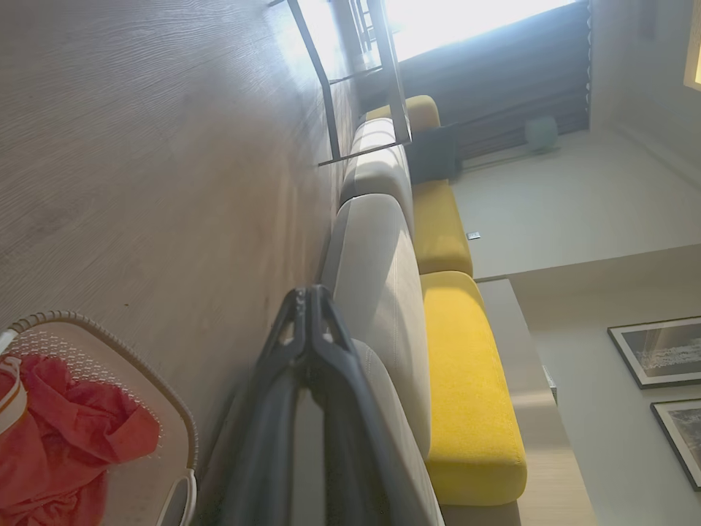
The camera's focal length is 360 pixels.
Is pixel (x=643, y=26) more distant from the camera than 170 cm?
yes
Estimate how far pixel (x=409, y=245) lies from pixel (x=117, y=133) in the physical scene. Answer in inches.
51.9 in
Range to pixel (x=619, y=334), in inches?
88.1 in
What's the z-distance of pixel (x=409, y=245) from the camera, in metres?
1.715 m
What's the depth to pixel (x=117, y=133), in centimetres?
60.8 cm
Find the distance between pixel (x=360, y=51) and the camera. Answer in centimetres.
313.2 cm
